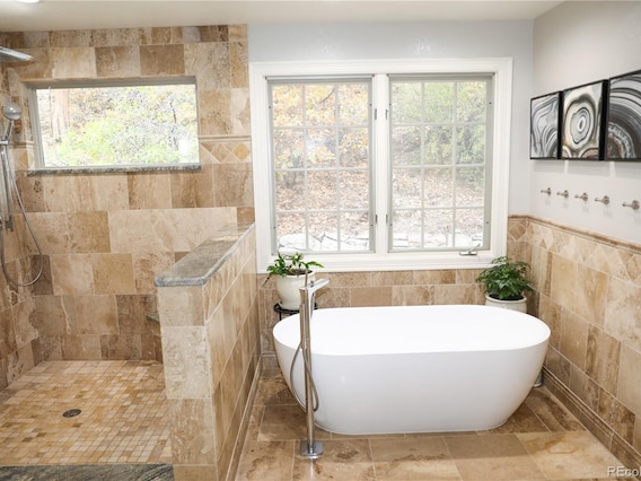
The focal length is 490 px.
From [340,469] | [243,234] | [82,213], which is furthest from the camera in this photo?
[82,213]

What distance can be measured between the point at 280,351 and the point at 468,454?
44.6 inches

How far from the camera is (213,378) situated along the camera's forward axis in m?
1.96

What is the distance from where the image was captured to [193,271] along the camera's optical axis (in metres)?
1.92

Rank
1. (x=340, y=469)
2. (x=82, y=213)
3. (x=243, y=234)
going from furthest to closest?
(x=82, y=213)
(x=243, y=234)
(x=340, y=469)

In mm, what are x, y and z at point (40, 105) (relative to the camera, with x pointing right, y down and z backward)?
(-2082, -1001, -3597)

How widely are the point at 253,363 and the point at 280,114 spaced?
176cm

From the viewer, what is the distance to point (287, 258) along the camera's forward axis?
3525 millimetres

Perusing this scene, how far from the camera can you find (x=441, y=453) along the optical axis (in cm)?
257

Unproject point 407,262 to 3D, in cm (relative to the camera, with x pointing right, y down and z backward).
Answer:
(65, 16, -359)

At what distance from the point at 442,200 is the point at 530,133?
75 cm

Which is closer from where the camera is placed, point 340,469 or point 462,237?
point 340,469

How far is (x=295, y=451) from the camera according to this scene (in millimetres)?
2629

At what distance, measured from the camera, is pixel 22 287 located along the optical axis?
359 centimetres

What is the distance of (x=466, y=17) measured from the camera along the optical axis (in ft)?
10.7

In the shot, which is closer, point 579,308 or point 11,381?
point 579,308

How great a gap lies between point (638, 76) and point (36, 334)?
4.22m

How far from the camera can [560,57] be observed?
3002 millimetres

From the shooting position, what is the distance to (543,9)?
10.2ft

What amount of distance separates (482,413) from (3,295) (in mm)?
3249

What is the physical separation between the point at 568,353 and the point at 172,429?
2.39m

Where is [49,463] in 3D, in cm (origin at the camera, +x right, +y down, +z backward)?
(-141, 116, -252)
